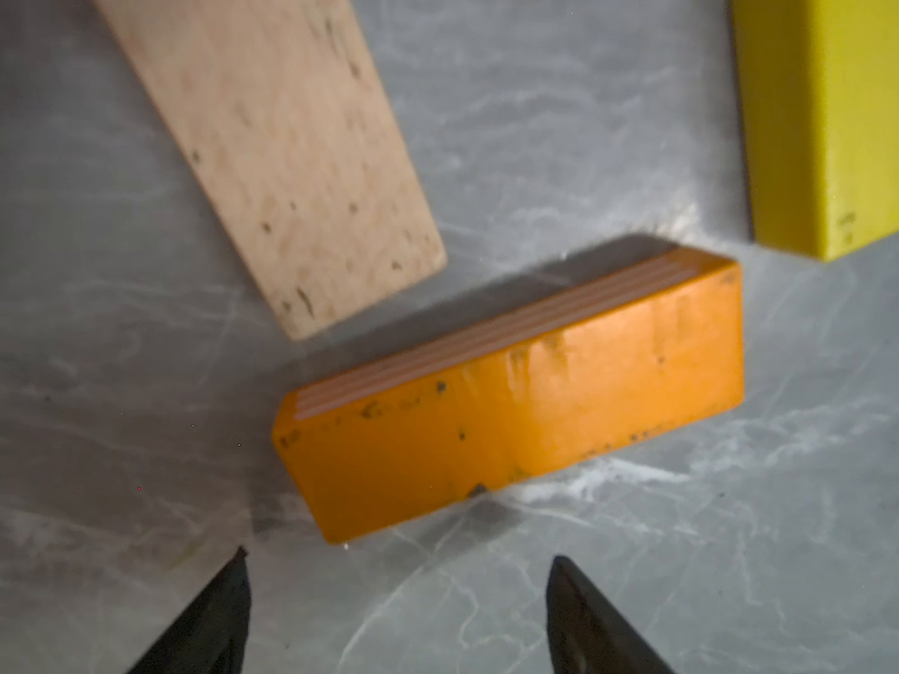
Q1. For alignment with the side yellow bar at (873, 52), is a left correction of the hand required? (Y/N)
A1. N

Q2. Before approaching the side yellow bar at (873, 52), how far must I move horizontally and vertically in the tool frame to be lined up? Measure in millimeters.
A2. right by 70 millimeters, then up by 95 millimeters

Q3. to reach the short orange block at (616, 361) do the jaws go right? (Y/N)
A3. Y

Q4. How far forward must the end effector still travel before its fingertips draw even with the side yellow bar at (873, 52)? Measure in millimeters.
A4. 12 millimeters

